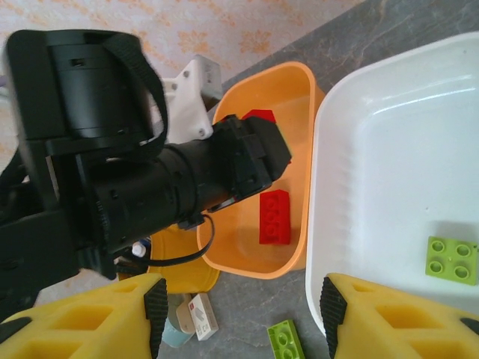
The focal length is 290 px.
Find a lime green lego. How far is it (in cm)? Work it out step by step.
Position in the image: (451, 261)
Endpoints: (449, 279), (456, 240)
Size in pixels = √((456 - 449)² + (279 - 240)²) = 40 px
True size ≈ 3.0 cm
Distance = focal length · true size / size in pixels = 290 · 3.0 / 40 = 21.8 cm
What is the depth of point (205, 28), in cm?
42.4
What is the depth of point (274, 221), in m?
0.347
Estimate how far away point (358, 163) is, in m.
0.312
